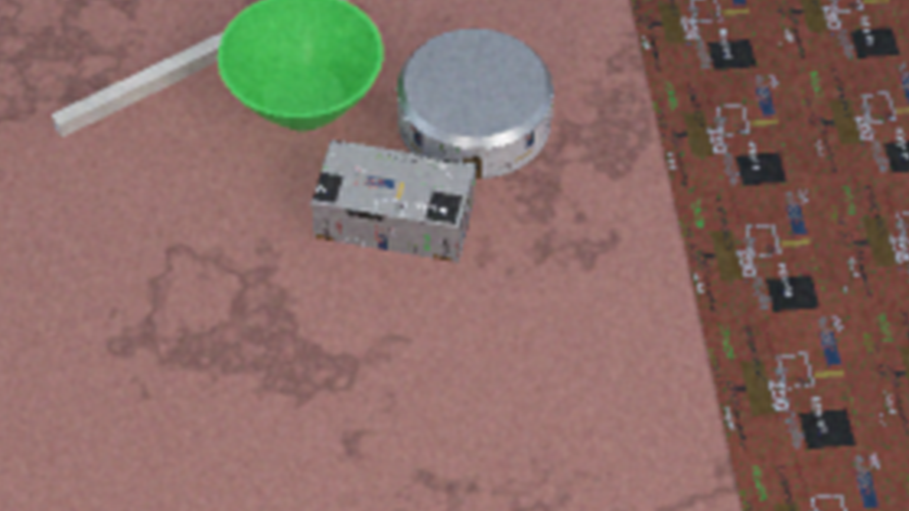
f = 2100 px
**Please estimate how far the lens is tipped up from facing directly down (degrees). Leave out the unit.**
35

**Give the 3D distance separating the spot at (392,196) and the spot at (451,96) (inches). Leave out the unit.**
2.9

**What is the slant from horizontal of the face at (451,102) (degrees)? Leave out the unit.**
0

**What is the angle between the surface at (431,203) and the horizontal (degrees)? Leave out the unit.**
1

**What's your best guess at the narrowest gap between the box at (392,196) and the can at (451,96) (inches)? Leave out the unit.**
0.4

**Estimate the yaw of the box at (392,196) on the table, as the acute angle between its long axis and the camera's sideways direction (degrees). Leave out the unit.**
12

